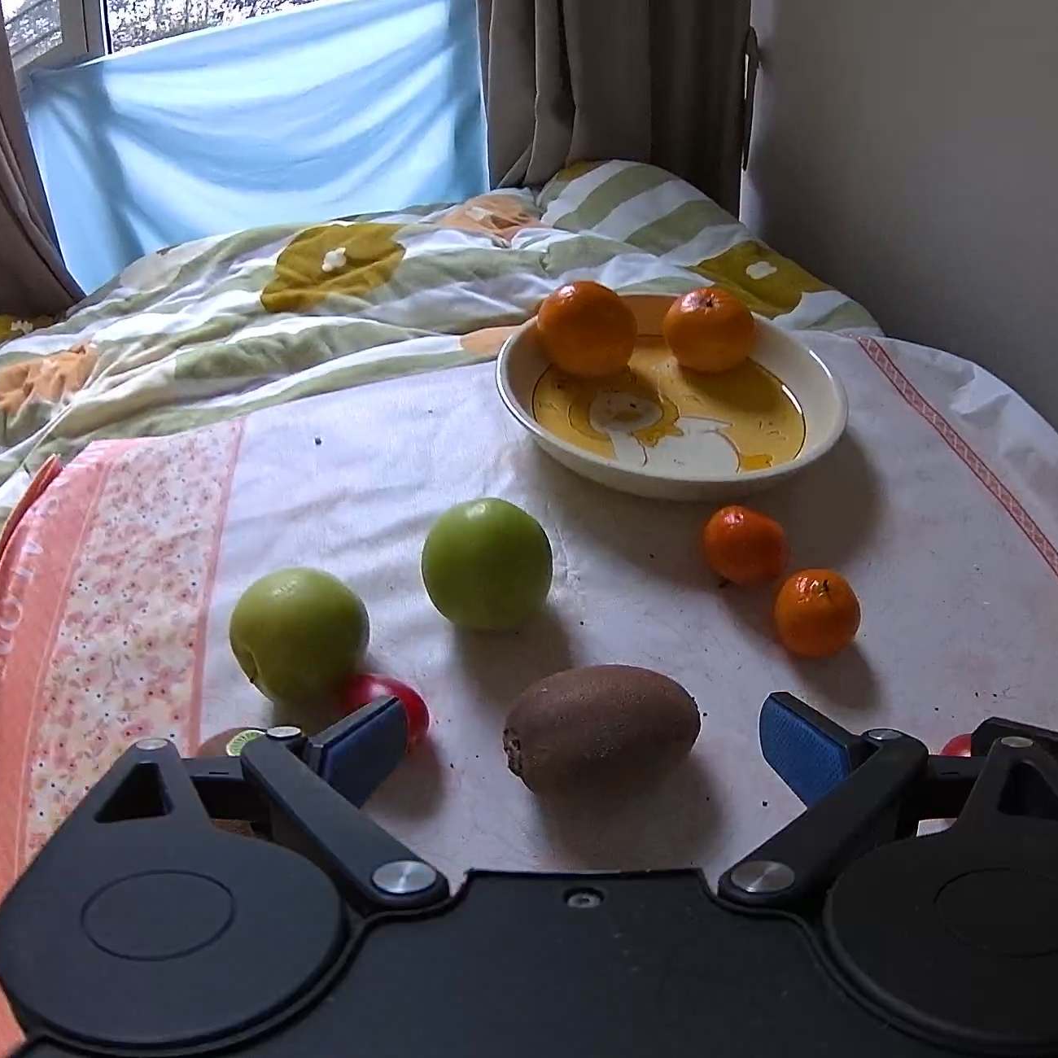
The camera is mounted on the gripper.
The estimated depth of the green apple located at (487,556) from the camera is 22.6 centimeters.
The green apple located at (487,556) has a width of 5.1 centimeters.
